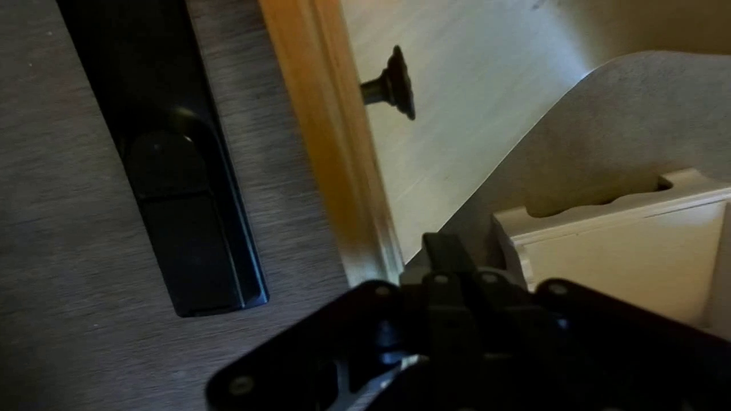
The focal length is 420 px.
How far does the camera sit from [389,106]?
42.0cm

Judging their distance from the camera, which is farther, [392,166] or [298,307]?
[392,166]

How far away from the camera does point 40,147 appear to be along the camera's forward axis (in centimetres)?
20.3

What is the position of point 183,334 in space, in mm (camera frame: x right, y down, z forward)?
(-114, 78, 258)

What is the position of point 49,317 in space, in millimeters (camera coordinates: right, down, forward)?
(-187, 64, 246)

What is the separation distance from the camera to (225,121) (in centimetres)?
20.1

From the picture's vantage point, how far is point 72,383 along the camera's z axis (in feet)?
0.880

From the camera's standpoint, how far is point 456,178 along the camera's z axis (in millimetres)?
447

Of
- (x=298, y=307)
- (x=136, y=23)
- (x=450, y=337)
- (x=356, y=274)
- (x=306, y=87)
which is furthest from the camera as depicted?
(x=298, y=307)

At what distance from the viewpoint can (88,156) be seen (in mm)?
206

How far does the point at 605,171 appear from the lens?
92.1cm

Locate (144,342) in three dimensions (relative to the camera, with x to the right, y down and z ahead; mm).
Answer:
(-138, 83, 258)

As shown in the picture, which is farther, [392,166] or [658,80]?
[658,80]

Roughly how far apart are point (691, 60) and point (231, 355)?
3.319 ft

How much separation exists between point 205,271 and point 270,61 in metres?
0.106

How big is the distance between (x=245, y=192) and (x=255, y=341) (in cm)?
10.3

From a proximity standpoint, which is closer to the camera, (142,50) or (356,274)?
(356,274)

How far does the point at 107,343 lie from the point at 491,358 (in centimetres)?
25.2

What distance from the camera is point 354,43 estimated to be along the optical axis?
39.8 centimetres

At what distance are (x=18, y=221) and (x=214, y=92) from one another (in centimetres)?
12.9

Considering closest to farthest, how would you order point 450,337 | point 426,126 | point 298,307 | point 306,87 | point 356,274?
point 450,337 → point 306,87 → point 356,274 → point 298,307 → point 426,126

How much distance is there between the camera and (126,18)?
16.7 cm

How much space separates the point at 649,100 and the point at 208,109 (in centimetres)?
95.7
